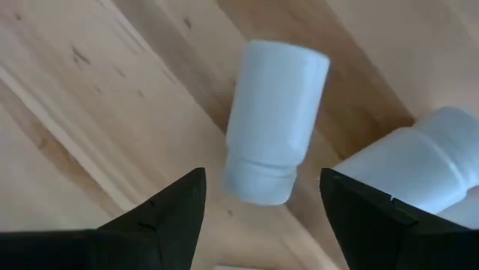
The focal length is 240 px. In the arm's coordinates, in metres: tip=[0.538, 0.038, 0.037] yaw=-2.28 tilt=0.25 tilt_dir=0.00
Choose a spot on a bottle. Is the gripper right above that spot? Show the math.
Bottle: at (275, 119)
Where the gripper would land: (266, 176)
Offset right in the picture ≈ 0.003 m
Offset up in the picture ≈ 0.025 m
Picture right, in the arm's axes = (cos(yaw), sin(yaw)) = (cos(-2.28), sin(-2.28)) = (-0.651, -0.759)
Picture up, in the arm's axes = (-sin(yaw), cos(yaw)) = (0.759, -0.651)
Move = offset right × picture right + offset up × picture up = 0.003 × (-0.651, -0.759) + 0.025 × (0.759, -0.651) = (0.017, -0.019) m
New position = tip + move = (0.538, 0.038) + (0.017, -0.019) = (0.555, 0.019) m
Length of the move = √(0.017² + (-0.019)²) = 0.025 m
Lined up (within 0.02 m)? 0.025 ≥ 0.02, so no
